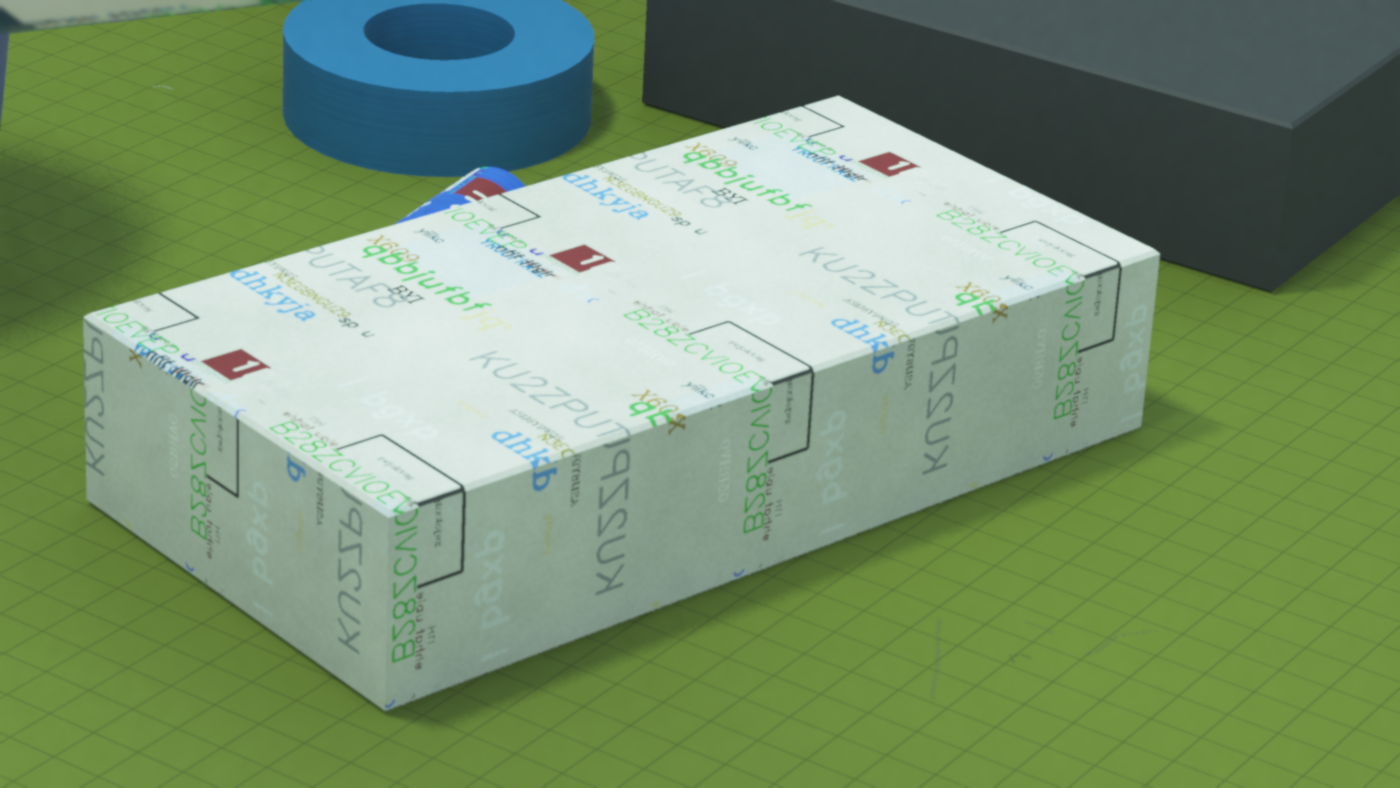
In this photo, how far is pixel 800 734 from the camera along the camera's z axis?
2.207 feet

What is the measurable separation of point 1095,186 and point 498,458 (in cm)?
21.1

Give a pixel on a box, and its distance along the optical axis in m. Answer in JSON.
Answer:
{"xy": [609, 390], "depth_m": 0.697}

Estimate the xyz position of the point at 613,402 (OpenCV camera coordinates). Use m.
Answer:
(-0.014, 0.001, 0.693)

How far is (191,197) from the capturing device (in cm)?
84.7

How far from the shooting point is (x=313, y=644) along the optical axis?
2.241 ft

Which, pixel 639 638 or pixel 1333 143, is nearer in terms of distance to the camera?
pixel 639 638

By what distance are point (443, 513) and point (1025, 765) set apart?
0.101m

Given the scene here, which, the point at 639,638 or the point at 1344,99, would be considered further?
the point at 1344,99

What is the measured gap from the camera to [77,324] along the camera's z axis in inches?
31.19

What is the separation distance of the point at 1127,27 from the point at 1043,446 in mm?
132

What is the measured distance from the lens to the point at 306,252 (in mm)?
739

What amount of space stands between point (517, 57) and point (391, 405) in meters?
0.198

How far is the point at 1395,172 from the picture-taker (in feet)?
2.857

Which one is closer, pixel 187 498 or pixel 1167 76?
pixel 187 498

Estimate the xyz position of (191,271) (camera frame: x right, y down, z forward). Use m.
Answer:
(-0.099, -0.024, 0.816)

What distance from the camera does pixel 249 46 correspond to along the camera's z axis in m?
0.920

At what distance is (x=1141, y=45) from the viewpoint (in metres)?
0.848
